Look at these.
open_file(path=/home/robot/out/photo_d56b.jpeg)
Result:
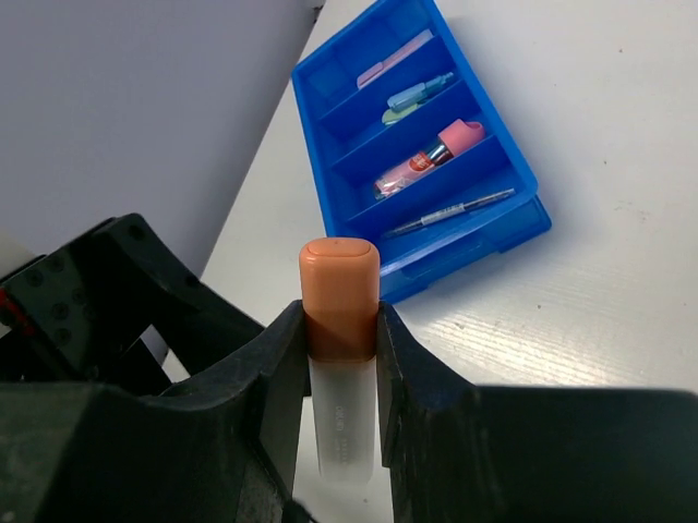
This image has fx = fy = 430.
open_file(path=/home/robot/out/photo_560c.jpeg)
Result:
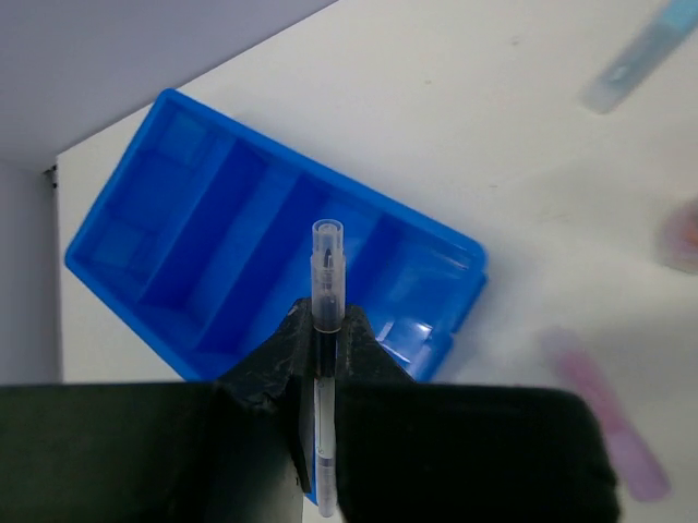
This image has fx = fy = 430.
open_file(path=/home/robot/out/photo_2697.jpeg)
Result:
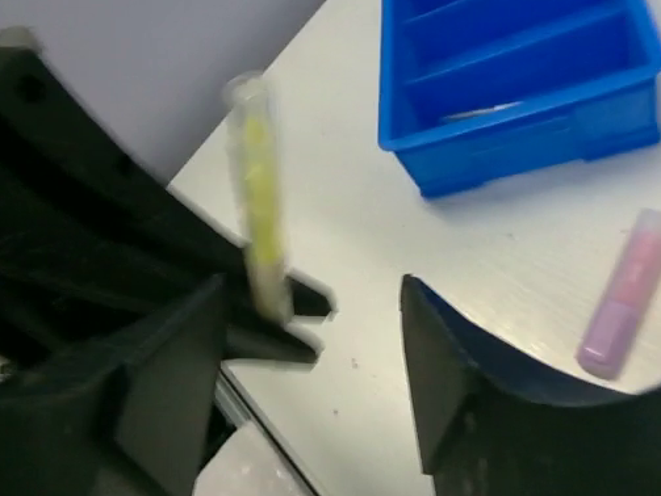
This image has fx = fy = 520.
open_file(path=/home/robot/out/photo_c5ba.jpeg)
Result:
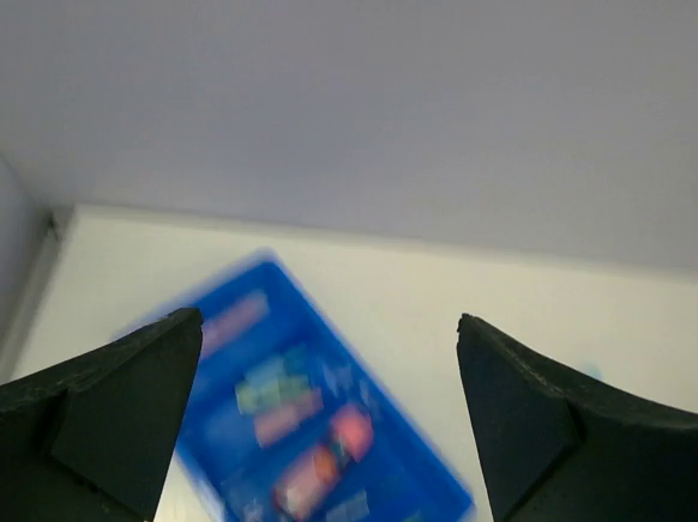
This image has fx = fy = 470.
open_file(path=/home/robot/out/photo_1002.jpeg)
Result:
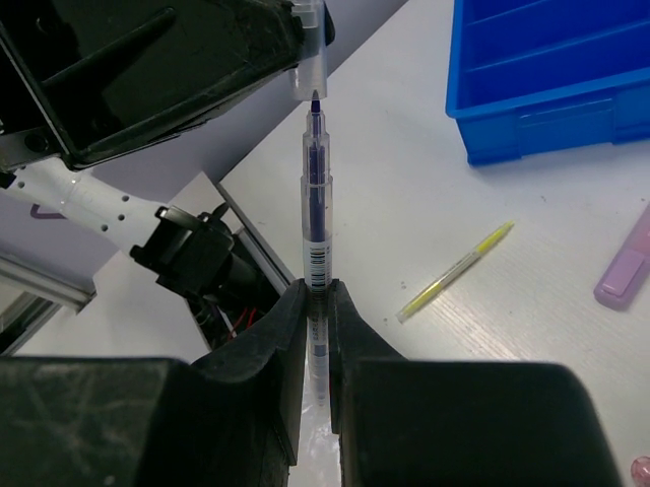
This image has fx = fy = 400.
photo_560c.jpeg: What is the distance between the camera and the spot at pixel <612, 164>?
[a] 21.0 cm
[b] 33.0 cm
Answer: [b] 33.0 cm
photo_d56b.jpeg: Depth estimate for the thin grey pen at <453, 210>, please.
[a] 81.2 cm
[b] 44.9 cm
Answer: [b] 44.9 cm
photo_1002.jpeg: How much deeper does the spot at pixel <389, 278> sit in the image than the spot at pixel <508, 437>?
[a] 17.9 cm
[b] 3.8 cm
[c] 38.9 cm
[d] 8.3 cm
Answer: [c] 38.9 cm
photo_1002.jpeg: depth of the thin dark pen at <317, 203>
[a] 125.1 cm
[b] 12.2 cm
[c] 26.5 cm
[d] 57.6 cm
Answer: [b] 12.2 cm
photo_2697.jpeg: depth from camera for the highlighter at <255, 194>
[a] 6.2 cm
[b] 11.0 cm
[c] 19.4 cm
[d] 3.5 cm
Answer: [b] 11.0 cm
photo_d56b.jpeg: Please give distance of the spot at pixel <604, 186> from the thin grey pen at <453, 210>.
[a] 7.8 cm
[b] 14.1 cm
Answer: [b] 14.1 cm
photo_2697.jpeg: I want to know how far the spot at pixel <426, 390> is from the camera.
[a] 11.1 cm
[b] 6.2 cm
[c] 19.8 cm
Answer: [a] 11.1 cm
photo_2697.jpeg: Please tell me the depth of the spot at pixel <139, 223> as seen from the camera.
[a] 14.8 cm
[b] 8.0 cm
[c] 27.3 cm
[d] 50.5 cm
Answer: [a] 14.8 cm
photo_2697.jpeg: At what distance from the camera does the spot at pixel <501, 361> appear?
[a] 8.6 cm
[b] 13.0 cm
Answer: [a] 8.6 cm
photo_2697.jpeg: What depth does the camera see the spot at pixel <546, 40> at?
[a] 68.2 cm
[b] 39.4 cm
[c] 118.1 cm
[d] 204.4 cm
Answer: [b] 39.4 cm
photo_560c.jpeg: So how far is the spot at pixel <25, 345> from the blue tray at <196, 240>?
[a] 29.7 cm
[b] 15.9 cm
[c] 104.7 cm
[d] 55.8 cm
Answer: [a] 29.7 cm
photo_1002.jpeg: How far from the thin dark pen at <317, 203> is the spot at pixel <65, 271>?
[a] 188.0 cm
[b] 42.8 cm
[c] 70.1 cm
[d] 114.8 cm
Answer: [c] 70.1 cm
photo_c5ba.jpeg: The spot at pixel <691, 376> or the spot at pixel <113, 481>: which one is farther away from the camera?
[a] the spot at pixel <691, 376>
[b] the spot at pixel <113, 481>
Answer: [a] the spot at pixel <691, 376>
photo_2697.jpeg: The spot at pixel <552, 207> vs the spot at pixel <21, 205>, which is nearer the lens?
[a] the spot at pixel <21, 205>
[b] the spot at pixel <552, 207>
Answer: [a] the spot at pixel <21, 205>
